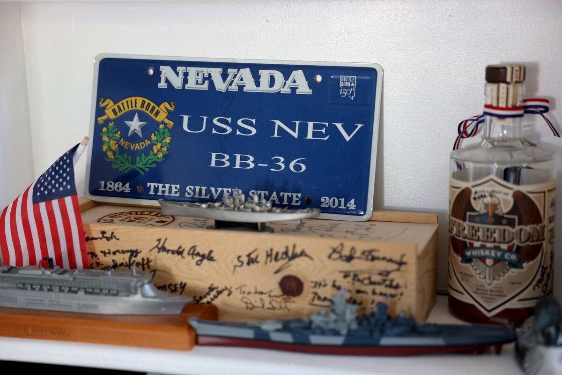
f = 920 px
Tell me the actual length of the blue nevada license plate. Approx. 30.9 cm.
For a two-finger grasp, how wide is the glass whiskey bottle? Approx. 9.6 cm.
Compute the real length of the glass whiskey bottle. Approx. 23.9 cm.
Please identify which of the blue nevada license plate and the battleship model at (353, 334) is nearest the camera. The battleship model.
